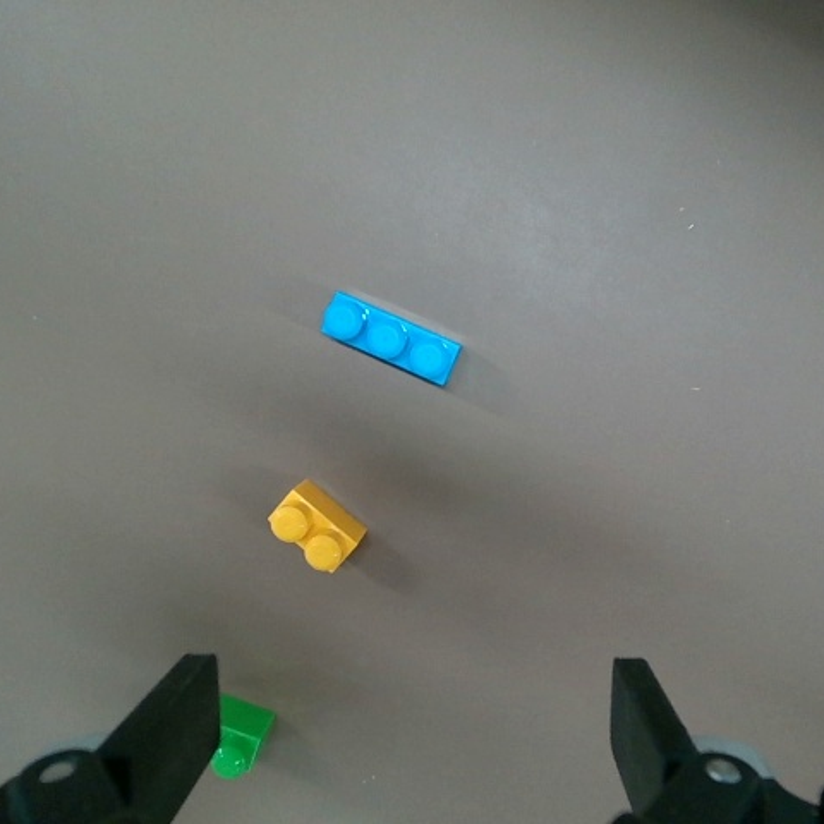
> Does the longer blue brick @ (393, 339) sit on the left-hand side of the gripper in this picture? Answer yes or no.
yes
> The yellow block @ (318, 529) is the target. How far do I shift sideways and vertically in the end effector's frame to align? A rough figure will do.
Move 93 millimeters left and 45 millimeters down.
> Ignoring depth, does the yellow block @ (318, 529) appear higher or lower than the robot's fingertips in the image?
In the image, the yellow block @ (318, 529) appears higher than the robot's fingertips.
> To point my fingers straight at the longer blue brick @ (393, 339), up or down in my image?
Up.
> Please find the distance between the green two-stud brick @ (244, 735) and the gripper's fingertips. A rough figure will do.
429 millimeters, roughly.
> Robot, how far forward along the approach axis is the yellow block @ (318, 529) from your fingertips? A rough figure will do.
Estimated 315 millimeters.
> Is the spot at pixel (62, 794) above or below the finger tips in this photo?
The spot at pixel (62, 794) appears below the finger tips in the photo.
